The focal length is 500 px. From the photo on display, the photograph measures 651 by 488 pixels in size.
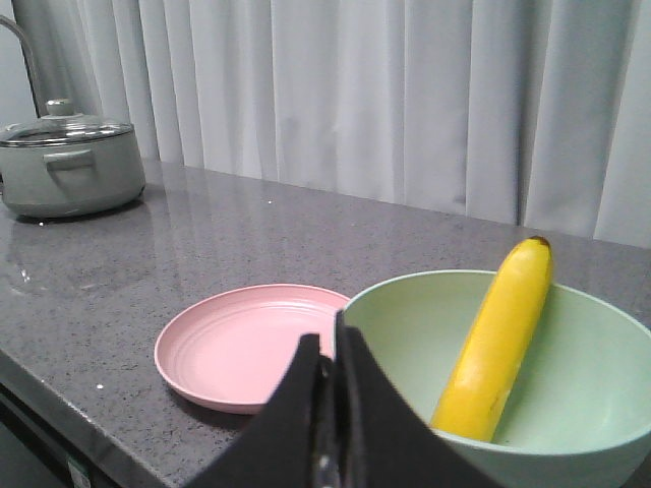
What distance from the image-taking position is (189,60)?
3.788 ft

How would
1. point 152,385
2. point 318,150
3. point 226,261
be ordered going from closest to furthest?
point 152,385
point 226,261
point 318,150

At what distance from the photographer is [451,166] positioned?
824 millimetres

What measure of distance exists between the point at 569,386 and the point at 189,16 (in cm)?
105.8

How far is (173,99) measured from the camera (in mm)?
1244

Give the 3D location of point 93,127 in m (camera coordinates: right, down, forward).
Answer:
(-0.424, -0.194, 0.933)

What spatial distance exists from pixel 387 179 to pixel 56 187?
0.57m

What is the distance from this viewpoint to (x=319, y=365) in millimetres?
95

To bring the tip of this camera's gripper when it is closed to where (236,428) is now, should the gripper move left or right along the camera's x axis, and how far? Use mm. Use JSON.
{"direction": "left", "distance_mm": 70}

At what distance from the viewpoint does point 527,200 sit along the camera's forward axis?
0.77 metres

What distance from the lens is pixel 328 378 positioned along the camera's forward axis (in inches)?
3.64

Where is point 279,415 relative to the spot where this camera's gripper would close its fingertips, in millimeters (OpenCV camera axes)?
(-10, -3, -38)

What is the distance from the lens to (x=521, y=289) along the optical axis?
0.36 m

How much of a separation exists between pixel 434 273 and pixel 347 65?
1.949 ft

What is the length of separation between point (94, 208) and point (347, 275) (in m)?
0.50

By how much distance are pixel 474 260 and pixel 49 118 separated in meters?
0.80

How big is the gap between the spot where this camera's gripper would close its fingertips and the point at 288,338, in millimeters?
397

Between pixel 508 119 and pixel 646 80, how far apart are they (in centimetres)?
17.4

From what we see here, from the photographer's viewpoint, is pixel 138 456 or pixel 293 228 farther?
pixel 293 228

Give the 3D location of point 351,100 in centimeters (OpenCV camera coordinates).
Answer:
(5.3, -24.1, 91.4)

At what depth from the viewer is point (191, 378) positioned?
1.433 feet

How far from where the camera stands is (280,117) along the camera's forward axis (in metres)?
1.02

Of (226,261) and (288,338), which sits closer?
(288,338)

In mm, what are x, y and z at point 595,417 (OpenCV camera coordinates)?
(182, 124, 338)

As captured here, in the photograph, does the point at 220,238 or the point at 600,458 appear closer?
the point at 600,458

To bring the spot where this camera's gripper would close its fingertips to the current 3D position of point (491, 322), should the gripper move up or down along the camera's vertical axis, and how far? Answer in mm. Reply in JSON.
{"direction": "down", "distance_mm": 33}

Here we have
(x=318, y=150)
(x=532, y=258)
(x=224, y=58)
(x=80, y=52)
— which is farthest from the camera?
(x=80, y=52)
